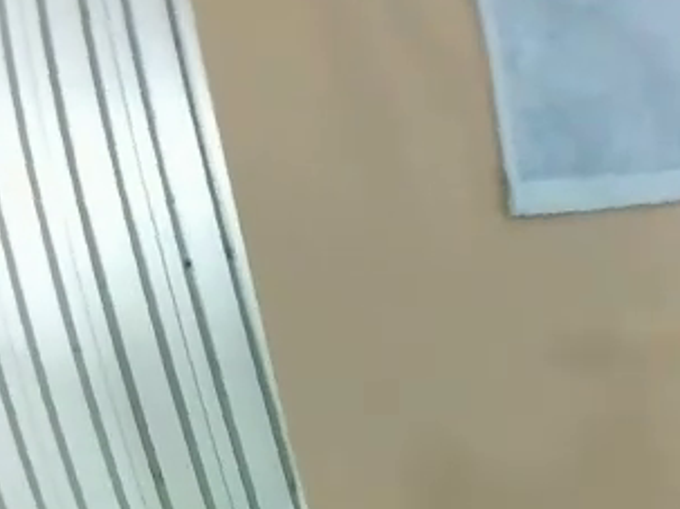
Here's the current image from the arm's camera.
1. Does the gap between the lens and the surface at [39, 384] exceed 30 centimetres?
Yes.
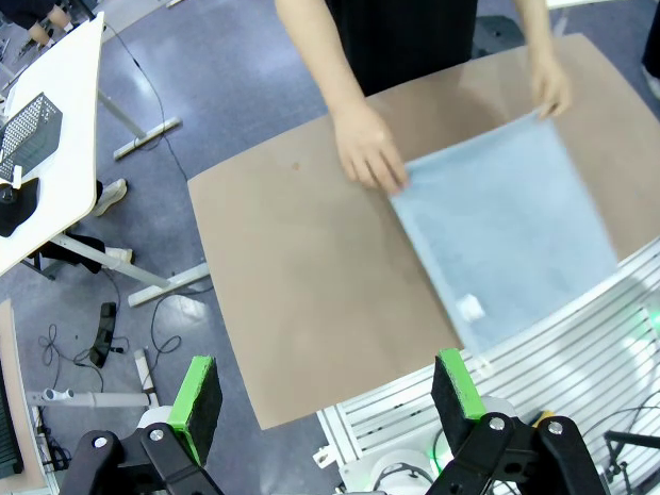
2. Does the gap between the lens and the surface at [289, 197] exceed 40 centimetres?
Yes.
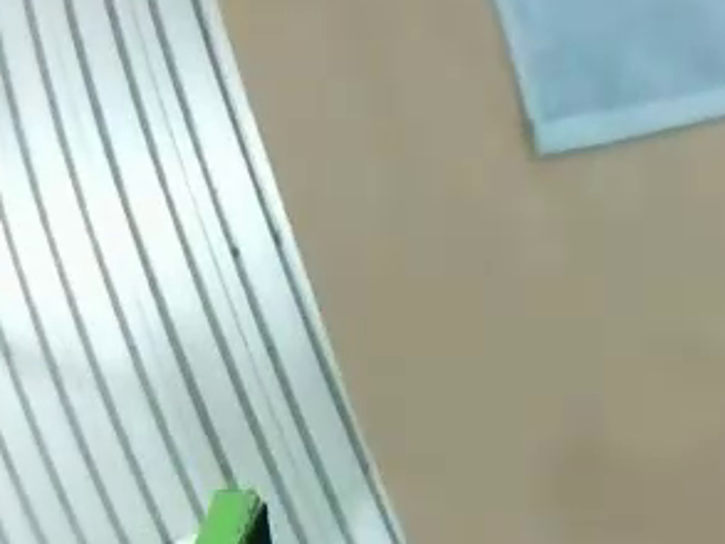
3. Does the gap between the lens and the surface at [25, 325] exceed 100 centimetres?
No.
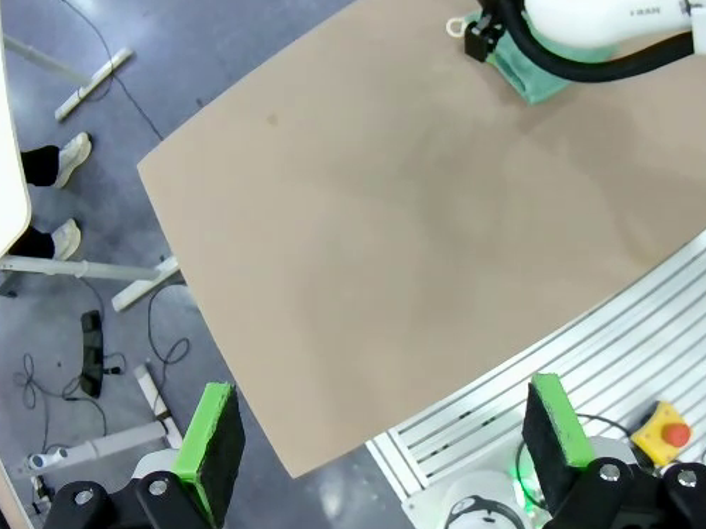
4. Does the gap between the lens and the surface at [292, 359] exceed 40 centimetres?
Yes.
